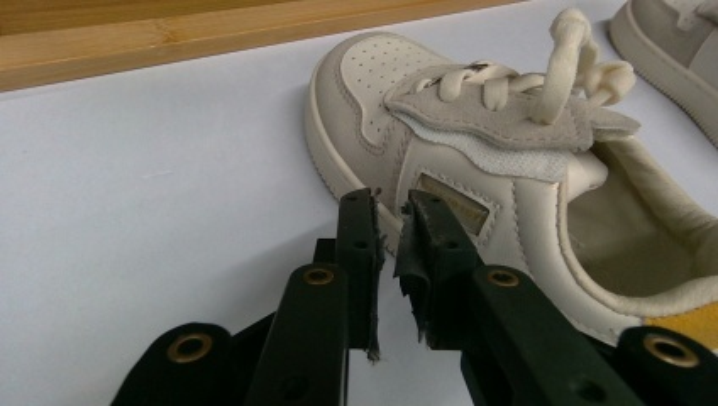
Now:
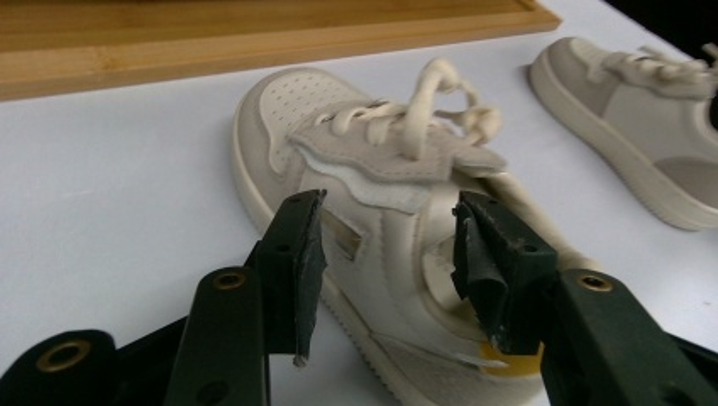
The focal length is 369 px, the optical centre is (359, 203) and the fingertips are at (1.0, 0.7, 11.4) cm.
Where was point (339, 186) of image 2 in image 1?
[456, 156]
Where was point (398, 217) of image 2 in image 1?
[535, 186]
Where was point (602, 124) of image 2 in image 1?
[687, 74]
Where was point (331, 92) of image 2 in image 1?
[414, 56]
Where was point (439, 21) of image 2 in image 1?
out of view
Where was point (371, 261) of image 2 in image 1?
[503, 234]
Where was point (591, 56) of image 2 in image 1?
[682, 3]
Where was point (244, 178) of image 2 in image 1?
[330, 152]
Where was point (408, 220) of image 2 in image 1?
[548, 189]
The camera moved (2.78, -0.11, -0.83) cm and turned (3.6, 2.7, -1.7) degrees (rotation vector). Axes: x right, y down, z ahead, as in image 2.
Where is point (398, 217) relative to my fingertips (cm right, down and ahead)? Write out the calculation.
In image 1: (535, 186)
Lens distortion: small
Corrected for the turn = (535, 186) rotated by (-3.6, -2.7, 1.7) degrees = (514, 214)
Disparity in x = 514 - 398 = 116 px
Pixels from centre = 514 - 359 = 155 px
Depth = (focal length × move right - pixels from centre × move ahead) / disparity = (369 × 2.78 - 155 × (-0.83)) / 116 = (1025.82 - (-128.65)) / 116 = 1154.47 / 116 = 10.0 cm
Right of the camera = (x - centre x) × depth / focal length = (398 - 359) × 10.0 / 369 = 1.1 cm
Down from the camera = (y - centre y) × depth / focal length = (217 - 203) × 10.0 / 369 = 0.4 cm
From the fingertips = (right, down, depth) - fingertips = (1.1, 0.4, 10.0) - (1.0, 0.7, 11.4) = (0.1, -0.3, -1.4) cm
Between the fingers? yes
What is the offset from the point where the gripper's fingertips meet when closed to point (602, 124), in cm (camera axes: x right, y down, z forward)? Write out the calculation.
In image 1: (687, 74)
Lens distortion: small
Corrected for the turn = (687, 74) rotated by (-3.6, -2.7, 1.7) degrees = (655, 113)
Disparity in x = 655 - 602 = 53 px
Pixels from centre = 655 - 359 = 296 px
Depth = (focal length × move right - pixels from centre × move ahead) / disparity = (369 × 2.78 - 296 × (-0.83)) / 53 = (1025.82 - (-245.68)) / 53 = 1271.5 / 53 = 24.0 cm
Right of the camera ≈ 16.0 cm
Down from the camera ≈ -5.2 cm
From the fingertips = (right, down, depth) - fingertips = (16.0, -5.2, 24.0) - (1.0, 0.7, 11.4) = (15.0, -5.9, 12.6) cm
Between the fingers? no
